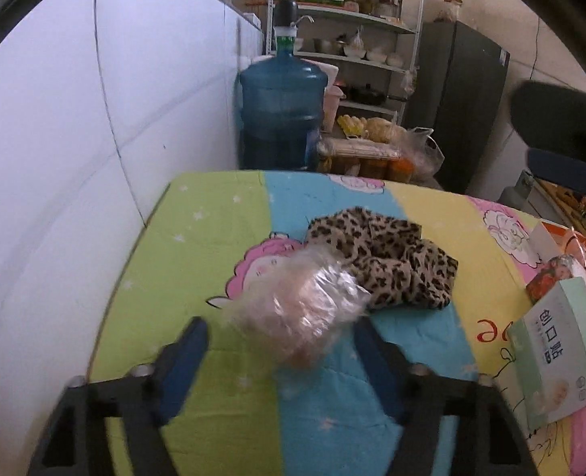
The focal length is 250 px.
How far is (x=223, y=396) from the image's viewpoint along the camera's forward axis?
10.4cm

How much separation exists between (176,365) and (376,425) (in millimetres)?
103

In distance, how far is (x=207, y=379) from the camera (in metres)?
0.11

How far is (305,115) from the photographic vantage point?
684 mm

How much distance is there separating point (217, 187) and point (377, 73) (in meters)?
1.98

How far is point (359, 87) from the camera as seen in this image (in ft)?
5.14

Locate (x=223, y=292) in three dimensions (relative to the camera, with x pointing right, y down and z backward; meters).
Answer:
(-0.045, 0.035, -0.151)

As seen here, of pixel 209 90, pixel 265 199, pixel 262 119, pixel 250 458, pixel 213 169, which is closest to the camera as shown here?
pixel 250 458

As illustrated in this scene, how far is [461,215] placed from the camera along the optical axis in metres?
0.24

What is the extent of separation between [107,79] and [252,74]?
58.5 cm

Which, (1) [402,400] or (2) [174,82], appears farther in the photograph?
(2) [174,82]

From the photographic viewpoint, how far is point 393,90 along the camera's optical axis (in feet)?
5.08

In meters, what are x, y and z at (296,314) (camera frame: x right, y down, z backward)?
(0.002, 0.034, -0.106)

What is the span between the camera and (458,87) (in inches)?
46.69

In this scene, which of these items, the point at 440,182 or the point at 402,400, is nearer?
the point at 402,400

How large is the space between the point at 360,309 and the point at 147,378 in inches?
3.80

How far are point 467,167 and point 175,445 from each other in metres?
2.29

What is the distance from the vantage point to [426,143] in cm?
82.4

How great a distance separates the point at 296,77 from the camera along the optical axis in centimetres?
59.5

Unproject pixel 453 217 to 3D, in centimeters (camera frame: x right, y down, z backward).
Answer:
(17.7, -2.6, -23.2)

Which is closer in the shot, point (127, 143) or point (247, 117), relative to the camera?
point (127, 143)

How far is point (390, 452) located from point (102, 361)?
17.6 cm

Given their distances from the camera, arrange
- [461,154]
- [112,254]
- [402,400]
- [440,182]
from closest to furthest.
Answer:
[402,400] < [112,254] < [461,154] < [440,182]
